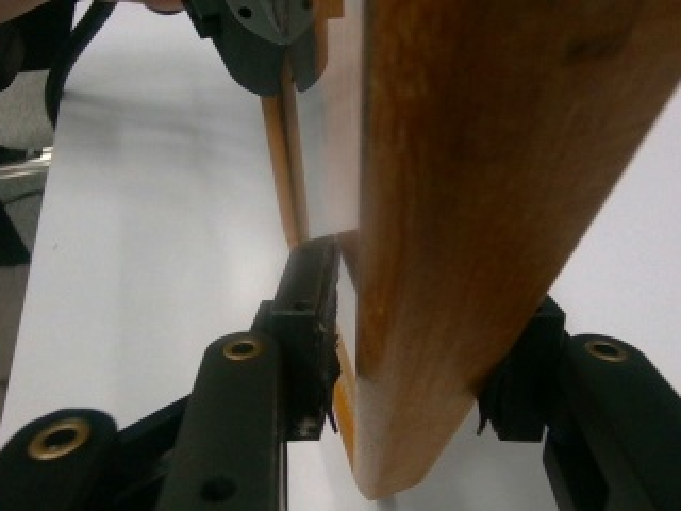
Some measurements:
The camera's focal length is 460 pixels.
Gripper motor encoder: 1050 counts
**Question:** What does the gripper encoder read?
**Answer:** 1050 counts

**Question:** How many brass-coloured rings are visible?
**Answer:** Three

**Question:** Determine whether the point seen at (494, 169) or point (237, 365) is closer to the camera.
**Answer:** point seen at (494, 169)

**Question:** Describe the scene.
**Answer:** Black gripper jaws are on either side of a brown wooden piece with a smooth, rounded end. More thin wooden pieces and another dark part are behind it, above a plain white surface. A grey floor area with some dark items shows at the left edge.

